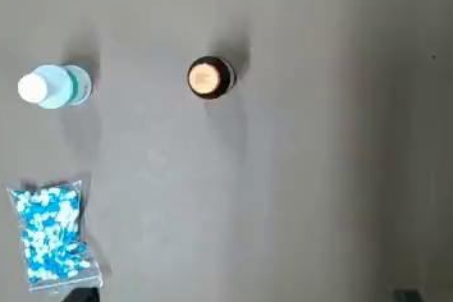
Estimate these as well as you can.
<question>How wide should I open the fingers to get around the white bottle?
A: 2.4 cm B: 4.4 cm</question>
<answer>B: 4.4 cm</answer>
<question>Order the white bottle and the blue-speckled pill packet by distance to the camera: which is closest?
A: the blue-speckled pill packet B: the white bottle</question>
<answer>B: the white bottle</answer>
